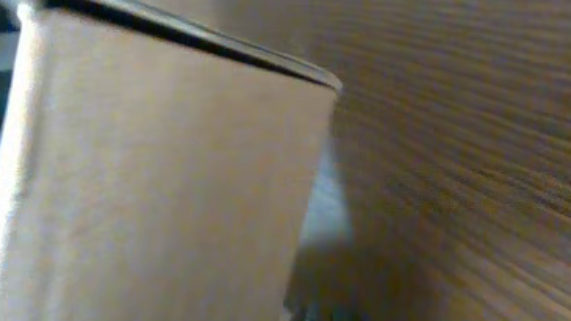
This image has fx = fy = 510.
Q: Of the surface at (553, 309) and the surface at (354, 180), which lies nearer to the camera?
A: the surface at (553, 309)
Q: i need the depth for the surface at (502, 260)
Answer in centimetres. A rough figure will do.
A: around 13 centimetres
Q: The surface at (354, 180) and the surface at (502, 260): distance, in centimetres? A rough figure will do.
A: around 7 centimetres
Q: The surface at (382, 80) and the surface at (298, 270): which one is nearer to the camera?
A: the surface at (382, 80)
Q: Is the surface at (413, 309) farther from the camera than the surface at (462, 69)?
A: yes
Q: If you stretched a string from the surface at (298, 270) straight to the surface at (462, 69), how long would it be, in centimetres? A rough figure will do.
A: around 14 centimetres
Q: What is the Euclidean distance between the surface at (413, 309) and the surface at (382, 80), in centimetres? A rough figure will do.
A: around 8 centimetres
